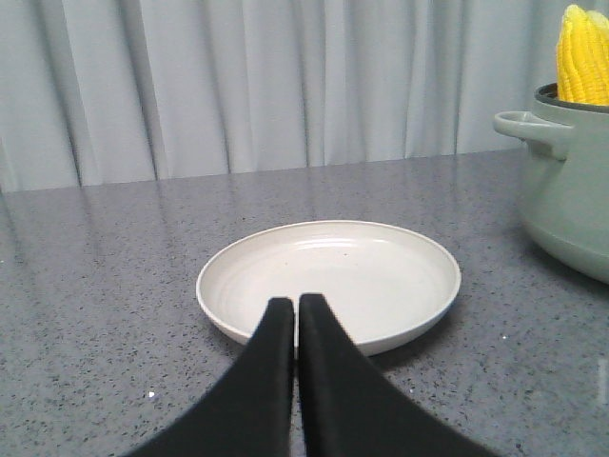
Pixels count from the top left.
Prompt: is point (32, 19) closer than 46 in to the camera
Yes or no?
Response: yes

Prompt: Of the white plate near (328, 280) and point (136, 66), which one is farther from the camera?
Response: point (136, 66)

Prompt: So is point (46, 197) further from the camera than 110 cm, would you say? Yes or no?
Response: no

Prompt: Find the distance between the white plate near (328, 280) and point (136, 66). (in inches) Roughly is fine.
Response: 20 in

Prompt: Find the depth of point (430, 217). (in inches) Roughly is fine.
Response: 20 in

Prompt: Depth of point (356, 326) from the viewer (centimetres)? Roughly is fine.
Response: 33 cm

